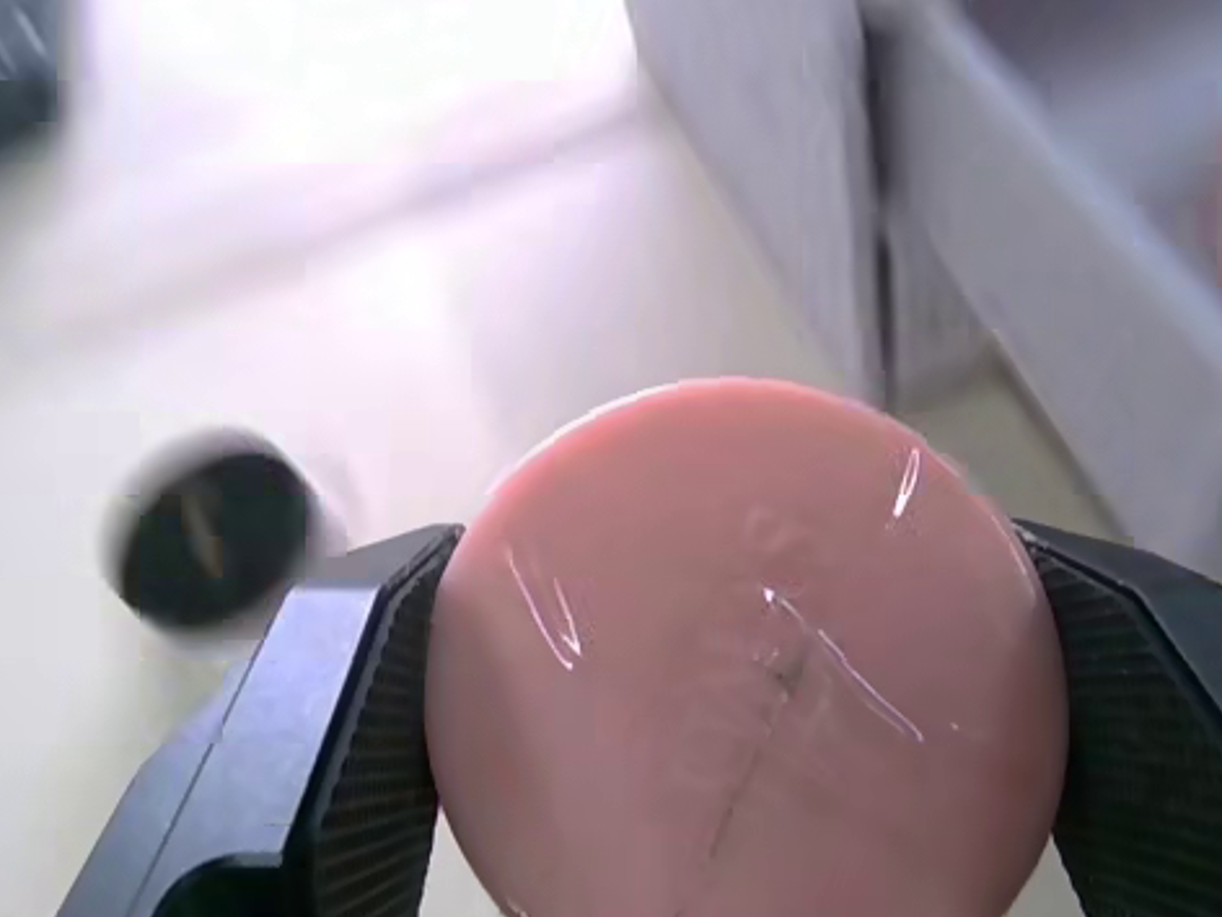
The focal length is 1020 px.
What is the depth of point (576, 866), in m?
0.08
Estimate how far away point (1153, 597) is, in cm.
7.3
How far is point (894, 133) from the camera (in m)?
0.18
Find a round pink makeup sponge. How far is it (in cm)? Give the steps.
Position in the image: (749, 718)
Opposite edges: (428, 705), (1062, 705)
Apparent size = 1062 - 428 = 634 px
Physical size ≈ 5.1 cm
Depth = focal length · physical size / apparent size = 1020 · 5.1 / 634 = 8.2 cm
